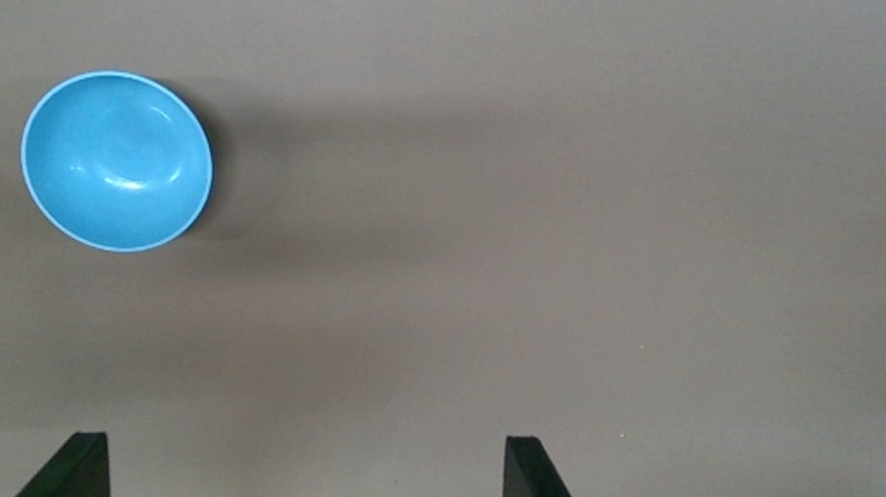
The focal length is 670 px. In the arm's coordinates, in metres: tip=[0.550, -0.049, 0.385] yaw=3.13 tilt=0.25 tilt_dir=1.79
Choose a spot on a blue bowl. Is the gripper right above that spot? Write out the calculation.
Blue bowl: at (120, 159)
Going straight down, the gripper lands at: (309, 113)
Error right in the image ≈ -0.151 m
Error up in the image ≈ -0.029 m
Image right, in the arm's axes = (cos(yaw), sin(yaw)) = (cos(3.13), sin(3.13)) = (-1.000, 0.012)
Image up, in the arm's axes = (-sin(yaw), cos(yaw)) = (-0.012, -1.000)
Move = error right × image right + error up × image up = -0.151 × (-1.000, 0.012) + (-0.029) × (-0.012, -1.000) = (0.151, 0.027) m
Goal = tip + move = (0.550, -0.049) + (0.151, 0.027) = (0.701, -0.022) m
Length of the move = √(0.151² + 0.027²) = 0.153 m
Lined up (within 0.02 m)? 0.153 ≥ 0.02, so no
